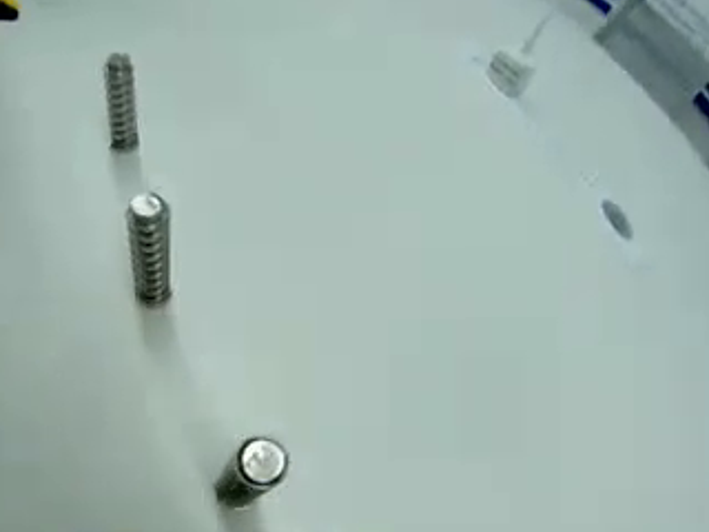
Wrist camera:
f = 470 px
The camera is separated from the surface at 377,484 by 6.9 inches.
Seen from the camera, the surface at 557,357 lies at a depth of 9.8 inches.
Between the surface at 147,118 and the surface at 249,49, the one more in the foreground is the surface at 147,118.
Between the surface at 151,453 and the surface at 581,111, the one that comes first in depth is the surface at 151,453.
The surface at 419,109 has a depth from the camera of 13.7 inches.
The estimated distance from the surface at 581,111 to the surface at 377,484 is 19.7 inches.
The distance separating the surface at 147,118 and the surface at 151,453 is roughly 7.8 inches.
